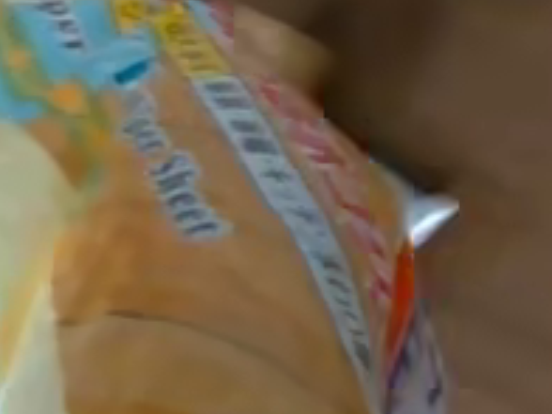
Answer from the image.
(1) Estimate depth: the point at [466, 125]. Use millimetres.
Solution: 363 mm.
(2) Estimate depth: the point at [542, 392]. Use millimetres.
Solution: 327 mm.
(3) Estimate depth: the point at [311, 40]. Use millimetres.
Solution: 412 mm.
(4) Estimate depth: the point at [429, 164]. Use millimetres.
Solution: 370 mm.
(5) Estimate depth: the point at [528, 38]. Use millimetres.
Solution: 353 mm.
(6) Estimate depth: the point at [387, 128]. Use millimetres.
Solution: 385 mm.
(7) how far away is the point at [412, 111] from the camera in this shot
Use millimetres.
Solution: 379 mm.
